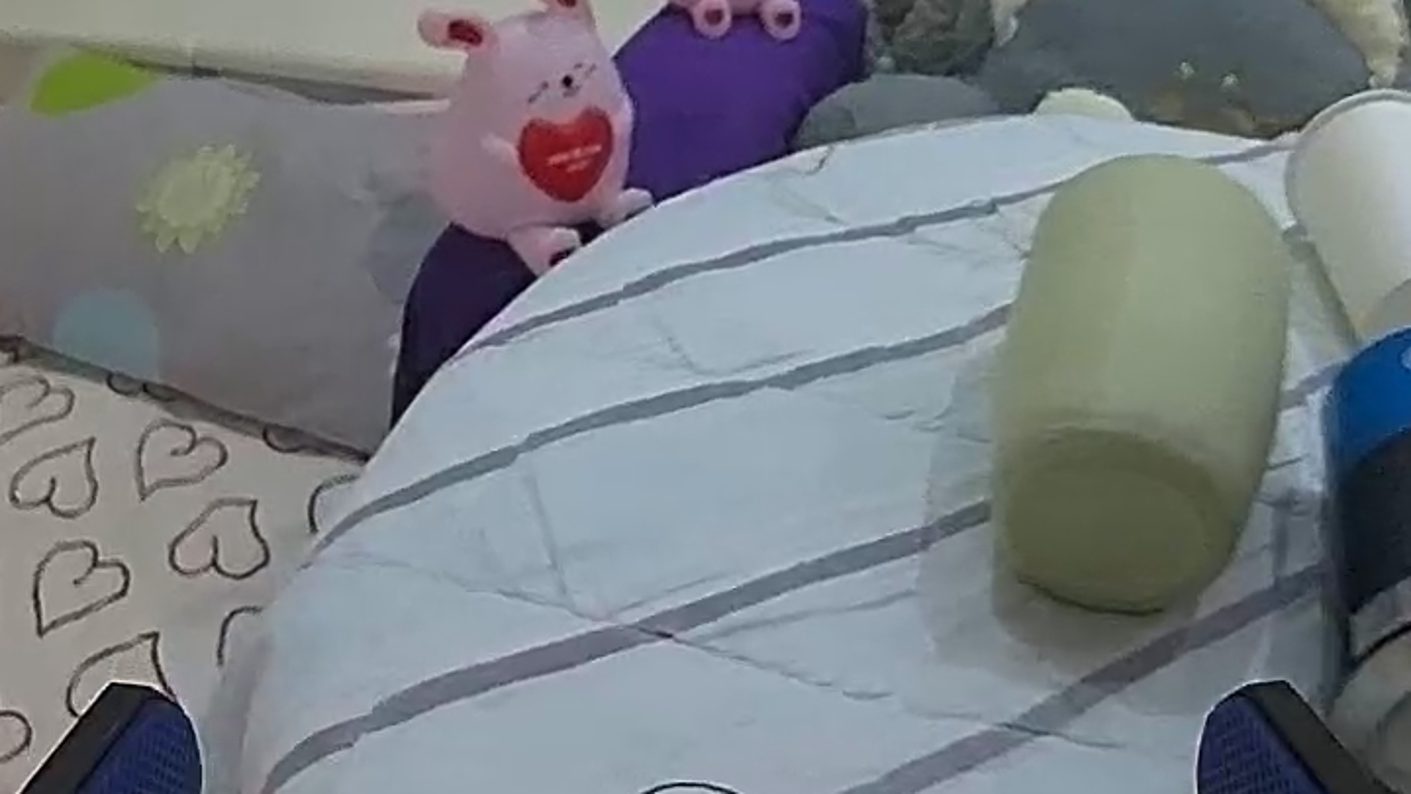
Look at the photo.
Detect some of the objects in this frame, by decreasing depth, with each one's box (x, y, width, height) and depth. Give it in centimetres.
1. green round lid: [996, 429, 243, 185], 25.7 cm
2. light green jar: [994, 155, 295, 459], 25.3 cm

